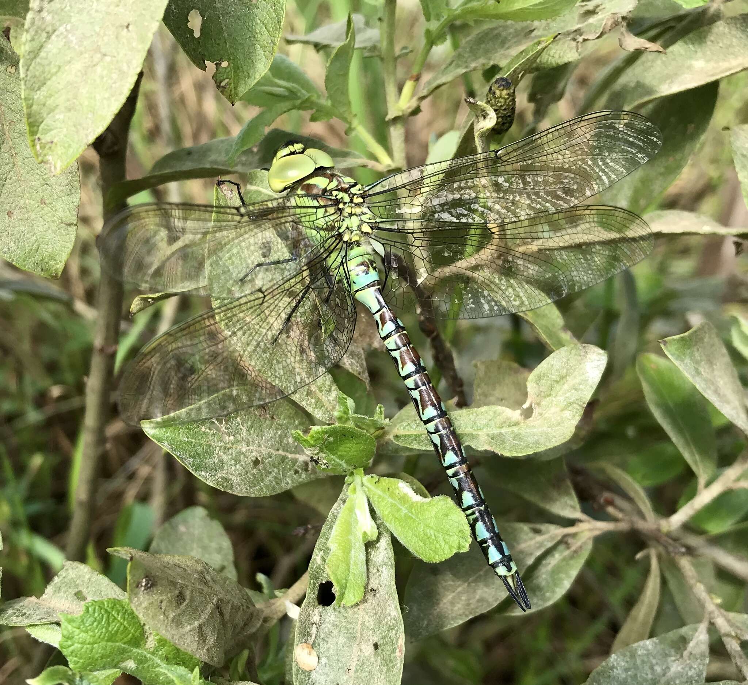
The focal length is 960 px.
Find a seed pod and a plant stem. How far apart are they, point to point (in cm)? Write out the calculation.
Seed pod: pixel (502, 103), depth ≈ 12.3 cm
Plant stem: pixel (103, 338), depth ≈ 14.3 cm
Gap in the image plane ≈ 6.4 cm
Depth gap = 14.3 - 12.3 = 2.0 cm
Total distance = √(gap in the image plane² + depth gap²) = √(6.4² + 2.0²) = 6.7 cm
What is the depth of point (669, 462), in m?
0.163
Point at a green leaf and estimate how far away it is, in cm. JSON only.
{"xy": [218, 162], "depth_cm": 13.4}
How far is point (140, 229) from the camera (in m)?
0.132
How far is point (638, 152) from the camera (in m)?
0.138
